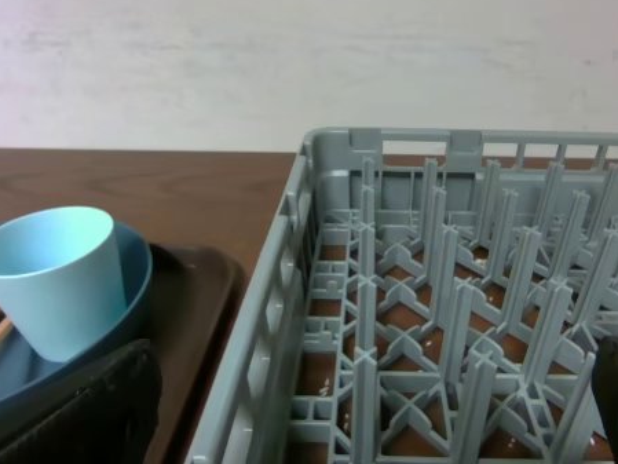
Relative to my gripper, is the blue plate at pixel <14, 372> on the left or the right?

left

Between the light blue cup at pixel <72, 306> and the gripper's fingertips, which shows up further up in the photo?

the light blue cup at pixel <72, 306>

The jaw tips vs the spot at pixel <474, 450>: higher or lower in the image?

higher

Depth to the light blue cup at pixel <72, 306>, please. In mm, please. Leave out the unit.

268

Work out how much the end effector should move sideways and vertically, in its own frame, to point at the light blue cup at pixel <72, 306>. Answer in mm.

left: 179, down: 91

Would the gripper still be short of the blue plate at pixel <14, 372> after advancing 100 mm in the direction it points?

yes

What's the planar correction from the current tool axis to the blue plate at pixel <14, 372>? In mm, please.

left: 229, down: 141

